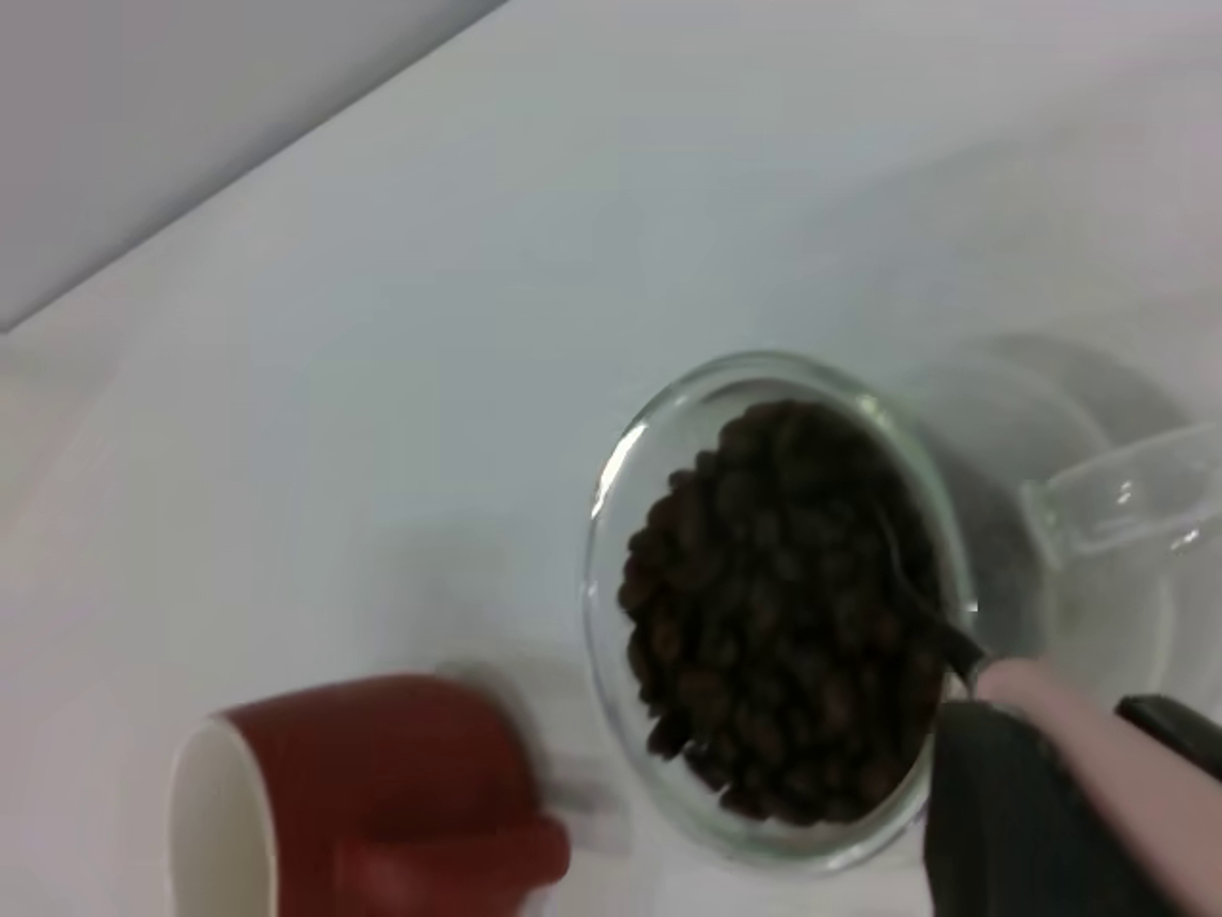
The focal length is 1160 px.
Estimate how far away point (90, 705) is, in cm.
68.9
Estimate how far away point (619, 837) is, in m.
0.34
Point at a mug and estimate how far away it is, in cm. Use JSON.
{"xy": [375, 797], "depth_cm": 31.1}
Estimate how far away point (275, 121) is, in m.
0.52
